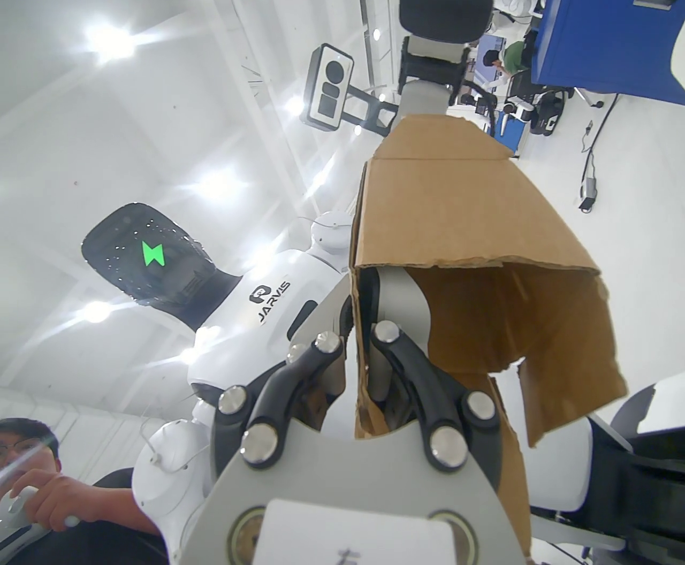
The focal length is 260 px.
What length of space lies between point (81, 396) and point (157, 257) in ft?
13.852

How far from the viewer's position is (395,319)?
0.097m

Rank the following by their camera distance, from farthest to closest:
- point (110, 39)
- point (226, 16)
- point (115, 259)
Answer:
point (226, 16) > point (110, 39) > point (115, 259)

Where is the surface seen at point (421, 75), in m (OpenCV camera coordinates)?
(0.053, -0.152, 0.196)

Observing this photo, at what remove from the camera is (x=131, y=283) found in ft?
1.405

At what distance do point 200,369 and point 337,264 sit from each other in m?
0.283

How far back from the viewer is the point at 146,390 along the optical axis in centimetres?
351.3

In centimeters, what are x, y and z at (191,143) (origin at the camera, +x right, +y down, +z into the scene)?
(-200.2, -158.6, 305.5)

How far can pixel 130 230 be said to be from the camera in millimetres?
436

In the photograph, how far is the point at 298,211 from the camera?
471.0 centimetres

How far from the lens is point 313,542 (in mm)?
40

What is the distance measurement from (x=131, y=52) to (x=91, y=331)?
3.070 meters

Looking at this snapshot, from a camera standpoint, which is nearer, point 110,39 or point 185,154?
point 110,39

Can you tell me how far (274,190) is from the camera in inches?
165.73

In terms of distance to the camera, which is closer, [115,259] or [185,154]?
[115,259]

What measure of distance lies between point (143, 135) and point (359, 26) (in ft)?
13.246

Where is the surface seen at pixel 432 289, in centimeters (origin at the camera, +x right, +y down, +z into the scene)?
(6.3, 1.4, 20.4)

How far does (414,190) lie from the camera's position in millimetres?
113

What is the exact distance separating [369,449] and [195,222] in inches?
159.81

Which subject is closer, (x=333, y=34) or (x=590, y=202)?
(x=590, y=202)

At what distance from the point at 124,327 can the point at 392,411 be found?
4.229 metres

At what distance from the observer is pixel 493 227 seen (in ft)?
0.319

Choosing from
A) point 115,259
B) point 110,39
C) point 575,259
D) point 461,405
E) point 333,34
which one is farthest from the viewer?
point 333,34
